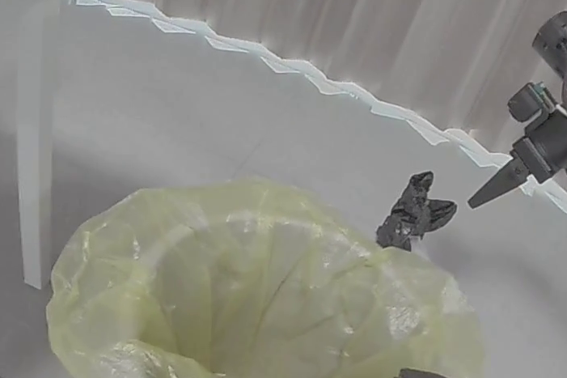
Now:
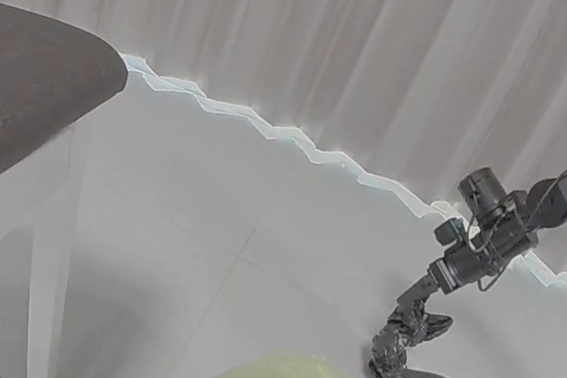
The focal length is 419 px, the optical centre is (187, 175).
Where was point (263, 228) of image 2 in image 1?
[269, 144]
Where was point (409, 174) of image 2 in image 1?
[421, 100]
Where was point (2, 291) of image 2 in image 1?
[8, 191]
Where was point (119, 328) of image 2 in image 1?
hidden
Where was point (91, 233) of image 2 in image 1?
[97, 144]
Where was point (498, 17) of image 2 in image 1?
out of view
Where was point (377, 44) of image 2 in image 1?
out of view
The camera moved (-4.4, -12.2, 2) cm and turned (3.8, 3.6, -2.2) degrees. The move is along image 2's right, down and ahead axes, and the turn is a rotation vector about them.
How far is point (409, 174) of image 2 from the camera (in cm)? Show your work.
Match in image 1: (421, 100)
Lens distortion: too large to triangulate
Depth by eye ≈ 130.5 cm
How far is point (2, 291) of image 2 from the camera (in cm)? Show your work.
Match in image 1: (8, 191)
Lens distortion: too large to triangulate
Depth by eye ≈ 59.4 cm
